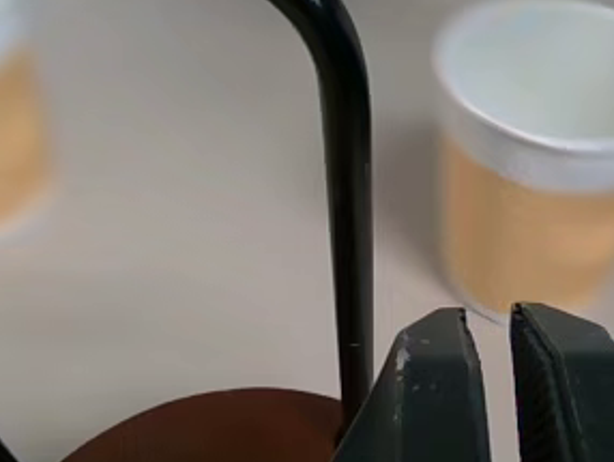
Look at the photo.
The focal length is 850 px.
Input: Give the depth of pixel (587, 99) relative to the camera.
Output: 0.270 metres
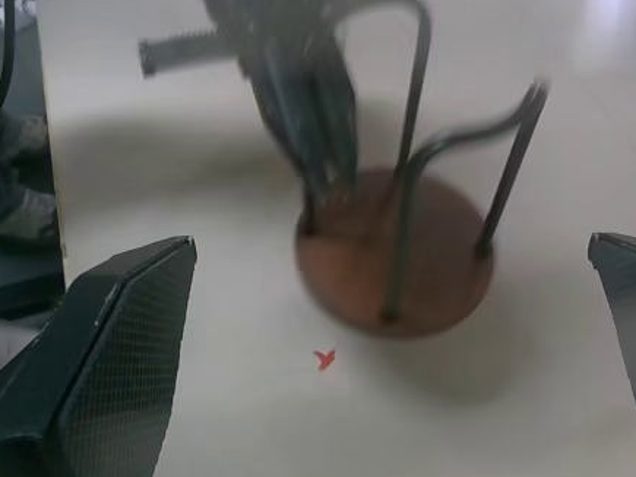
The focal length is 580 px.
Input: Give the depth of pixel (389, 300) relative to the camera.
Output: 0.273 metres
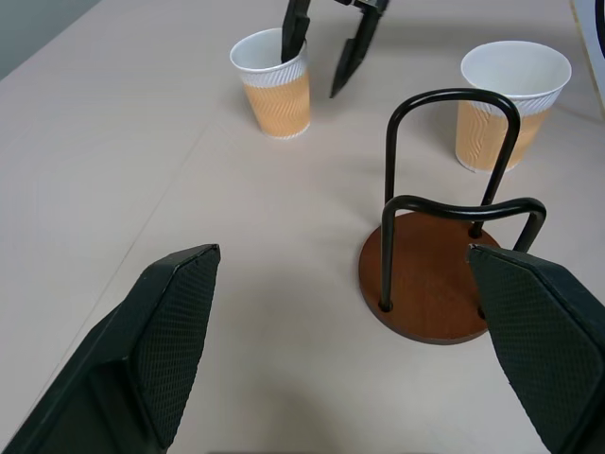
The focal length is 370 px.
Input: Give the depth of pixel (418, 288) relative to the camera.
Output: 0.261 metres
